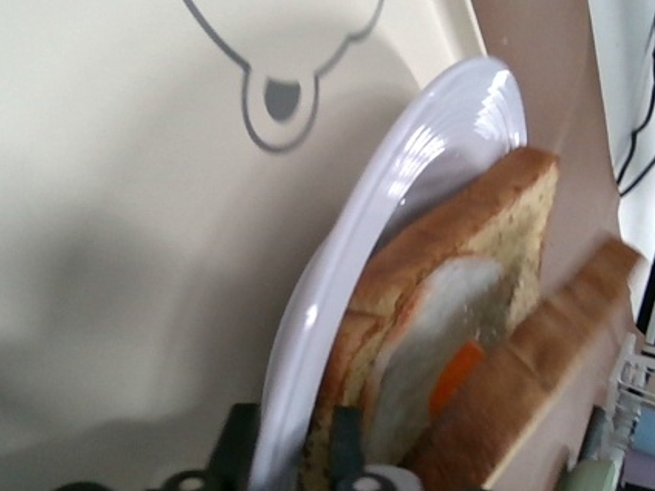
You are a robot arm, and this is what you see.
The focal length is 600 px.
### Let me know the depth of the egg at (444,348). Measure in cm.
20.3 cm or so.

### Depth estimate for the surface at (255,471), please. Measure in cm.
I'd say 12.8 cm.

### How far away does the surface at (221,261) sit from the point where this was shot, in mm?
The surface at (221,261) sits about 174 mm away.

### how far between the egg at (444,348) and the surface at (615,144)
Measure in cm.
About 56.0 cm apart.

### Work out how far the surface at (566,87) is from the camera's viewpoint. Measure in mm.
Maybe 434 mm.

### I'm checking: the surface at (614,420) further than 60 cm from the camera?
yes

